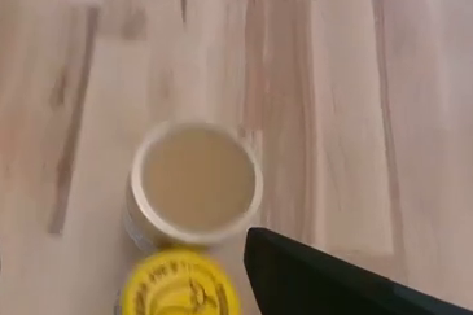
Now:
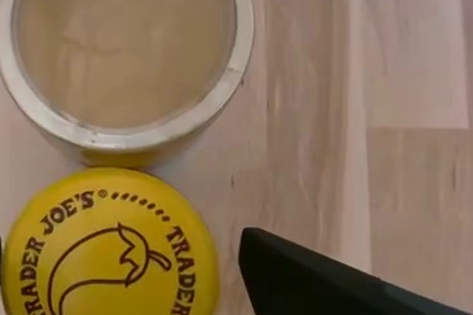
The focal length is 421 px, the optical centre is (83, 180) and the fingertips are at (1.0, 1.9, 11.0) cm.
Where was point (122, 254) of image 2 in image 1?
[191, 296]
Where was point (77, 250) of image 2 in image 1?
[167, 292]
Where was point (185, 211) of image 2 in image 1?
[226, 278]
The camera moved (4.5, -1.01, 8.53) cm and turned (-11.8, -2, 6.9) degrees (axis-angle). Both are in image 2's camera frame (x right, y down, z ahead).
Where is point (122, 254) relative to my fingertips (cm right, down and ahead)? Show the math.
In image 1: (191, 296)
Lens distortion: small
With the camera's turn undone = (191, 296) rotated by (11.8, 2, -6.9) degrees = (211, 193)
Parallax in x = 211 - 122 = 89 px
Pixels from centre = 211 - 83 = 128 px
Depth = (focal length · move right - pixels from centre · move ahead) / parallax = (421 · 4.5 - 128 · 8.53) / 89 = (1894.5 - 1091.84) / 89 = 802.66 / 89 = 9.0 cm
Right of the camera = (x - centre x) · depth / focal length = (122 - 83) · 9.0 / 421 = 0.8 cm
Down from the camera = (y - centre y) · depth / focal length = (254 - 180) · 9.0 / 421 = 1.6 cm
Offset = (right, down, depth) - fingertips = (0.8, 1.6, 9.0) - (1.0, 1.9, 11.0) = (-0.2, -0.3, -2.0) cm
Between the fingers? yes
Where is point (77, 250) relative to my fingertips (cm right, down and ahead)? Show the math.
In image 1: (167, 292)
Lens distortion: small
With the camera's turn undone = (167, 292) rotated by (11.8, 2, -6.9) degrees = (187, 192)
Parallax in x = 187 - 77 = 110 px
Pixels from centre = 187 - 83 = 104 px
Depth = (focal length · move right - pixels from centre · move ahead) / parallax = (421 · 4.5 - 104 · 8.53) / 110 = (1894.5 - 887.12) / 110 = 1007.38 / 110 = 9.2 cm
Right of the camera = (x - centre x) · depth / focal length = (77 - 83) · 9.2 / 421 = -0.1 cm
Down from the camera = (y - centre y) · depth / focal length = (250 - 180) · 9.2 / 421 = 1.5 cm
Offset = (right, down, depth) - fingertips = (-0.1, 1.5, 9.2) - (1.0, 1.9, 11.0) = (-1.1, -0.4, -1.8) cm
Between the fingers? maybe
